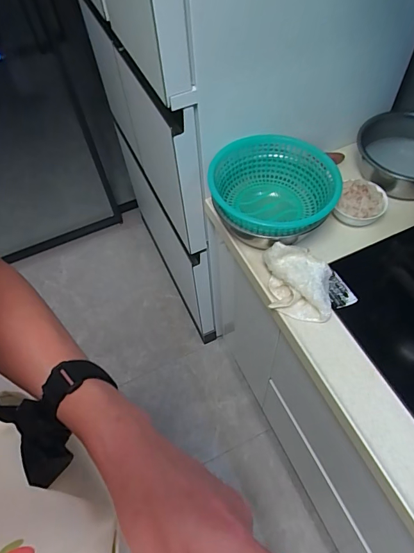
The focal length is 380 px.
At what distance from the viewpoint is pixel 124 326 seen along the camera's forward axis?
1.684 metres

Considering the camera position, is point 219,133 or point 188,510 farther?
point 219,133

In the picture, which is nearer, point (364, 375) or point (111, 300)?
point (364, 375)

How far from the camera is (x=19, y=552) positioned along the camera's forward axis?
22.9 cm

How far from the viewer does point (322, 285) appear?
711 mm

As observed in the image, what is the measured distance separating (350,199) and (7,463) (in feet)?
2.610

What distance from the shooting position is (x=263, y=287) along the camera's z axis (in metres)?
0.755

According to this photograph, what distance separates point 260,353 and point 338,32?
3.609ft

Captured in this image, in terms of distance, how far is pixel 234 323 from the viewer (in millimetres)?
1532

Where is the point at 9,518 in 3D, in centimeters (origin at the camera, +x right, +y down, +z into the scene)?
(-10.9, 13.4, 20.8)

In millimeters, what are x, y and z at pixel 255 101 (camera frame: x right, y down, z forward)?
(126, -458, 982)

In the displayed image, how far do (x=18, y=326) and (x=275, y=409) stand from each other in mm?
1237

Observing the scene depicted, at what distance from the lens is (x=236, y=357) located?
1.547 meters

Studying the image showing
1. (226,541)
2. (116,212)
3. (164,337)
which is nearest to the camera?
(226,541)

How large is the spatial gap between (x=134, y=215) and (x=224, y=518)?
72.97 inches

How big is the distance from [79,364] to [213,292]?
1122 mm

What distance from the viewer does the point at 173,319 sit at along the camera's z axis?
164.1cm

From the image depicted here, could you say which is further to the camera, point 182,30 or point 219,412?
point 219,412

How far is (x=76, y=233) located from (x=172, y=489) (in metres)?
1.875

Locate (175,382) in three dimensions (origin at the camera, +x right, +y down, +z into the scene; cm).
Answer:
(-12.9, 42.7, 152.5)

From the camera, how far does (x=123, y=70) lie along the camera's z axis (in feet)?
3.158

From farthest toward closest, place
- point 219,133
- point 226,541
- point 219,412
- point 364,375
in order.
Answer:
point 219,412 → point 219,133 → point 364,375 → point 226,541

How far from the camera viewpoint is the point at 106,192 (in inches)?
80.83
